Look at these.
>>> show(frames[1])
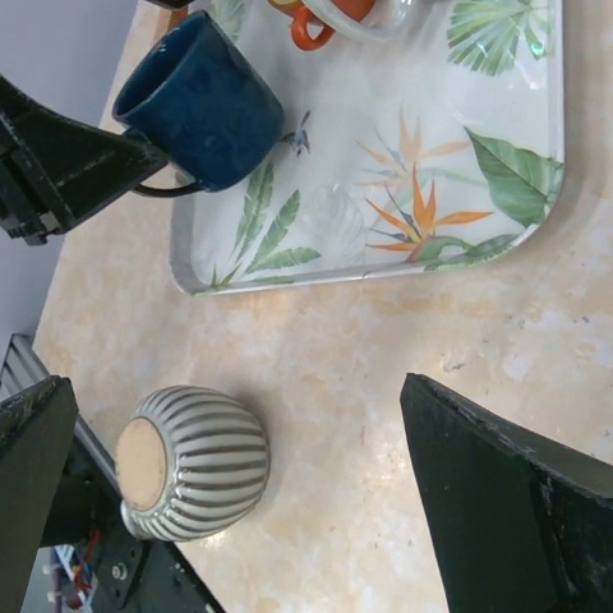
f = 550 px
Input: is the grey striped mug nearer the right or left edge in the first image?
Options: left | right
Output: left
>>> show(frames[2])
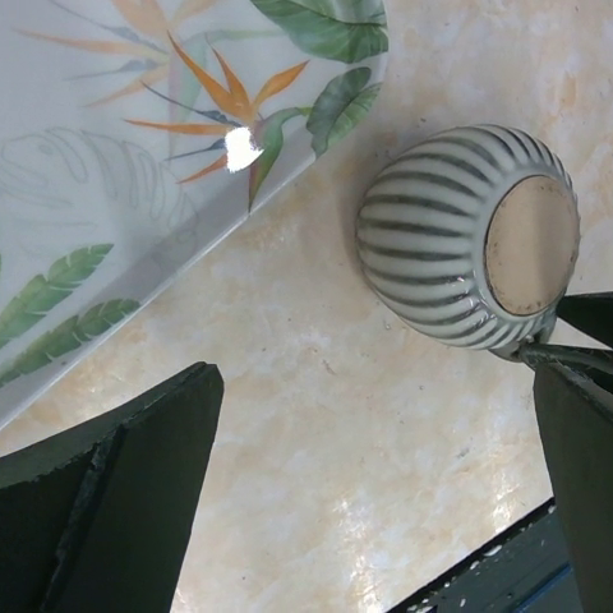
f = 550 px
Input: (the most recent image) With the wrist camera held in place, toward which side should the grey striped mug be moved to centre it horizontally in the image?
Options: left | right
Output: left
